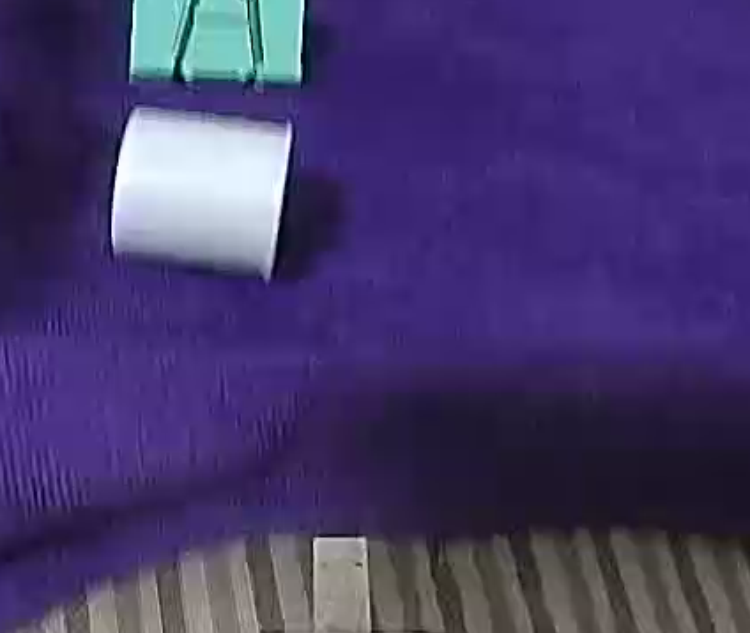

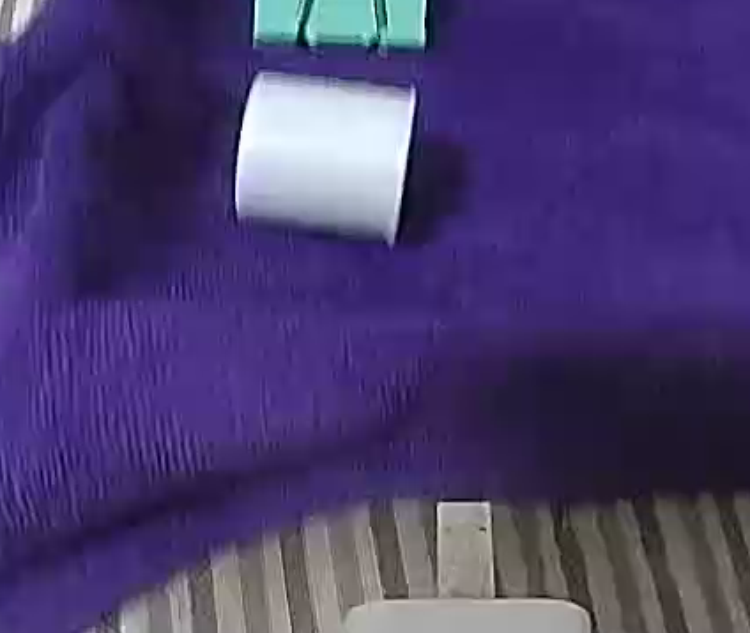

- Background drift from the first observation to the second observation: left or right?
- Right.
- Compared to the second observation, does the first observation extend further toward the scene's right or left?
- Right.
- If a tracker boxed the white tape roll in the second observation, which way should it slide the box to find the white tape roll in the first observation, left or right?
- Left.
